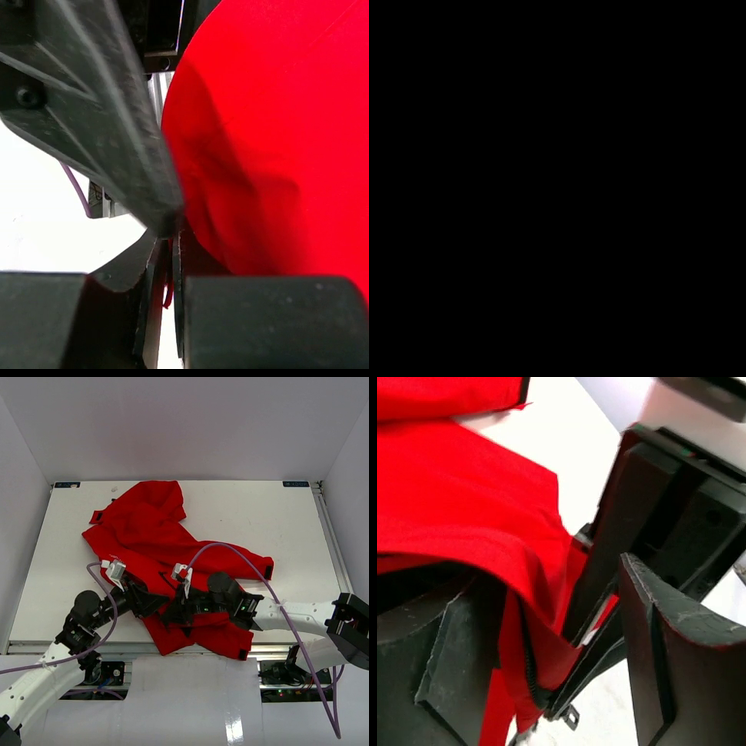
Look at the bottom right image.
Query: Under 3 cm from my fingertips to the dark zipper @ x=530, y=670? Return a boolean.
Result: false
